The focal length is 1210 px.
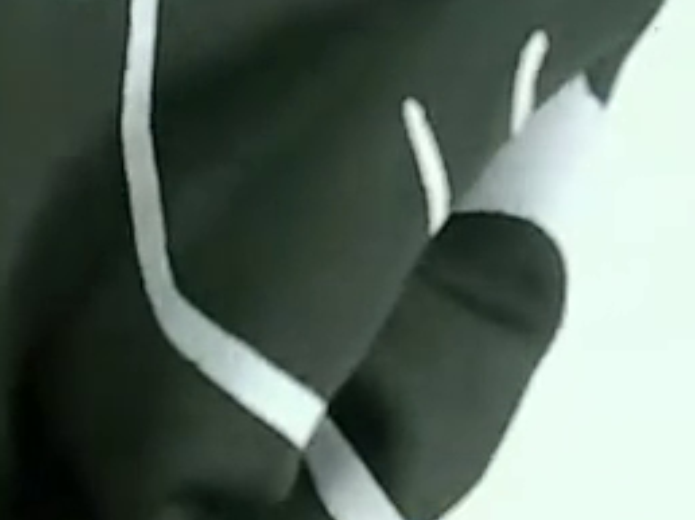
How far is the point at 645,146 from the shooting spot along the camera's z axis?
0.259 m

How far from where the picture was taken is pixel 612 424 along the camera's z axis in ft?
0.834

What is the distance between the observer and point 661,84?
0.855 feet

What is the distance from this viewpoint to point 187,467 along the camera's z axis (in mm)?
110

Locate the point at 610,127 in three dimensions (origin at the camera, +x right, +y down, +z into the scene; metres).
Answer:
(0.052, -0.026, 0.256)

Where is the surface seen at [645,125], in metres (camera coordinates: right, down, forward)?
(0.060, -0.027, 0.259)

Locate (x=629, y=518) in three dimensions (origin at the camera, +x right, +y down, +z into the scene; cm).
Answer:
(5.8, 5.3, 25.5)

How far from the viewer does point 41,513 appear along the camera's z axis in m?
0.123

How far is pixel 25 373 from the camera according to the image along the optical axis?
0.120 meters

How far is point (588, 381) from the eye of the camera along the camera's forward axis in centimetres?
25.3

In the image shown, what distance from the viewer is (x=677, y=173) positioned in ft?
0.858

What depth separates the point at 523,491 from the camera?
247 mm
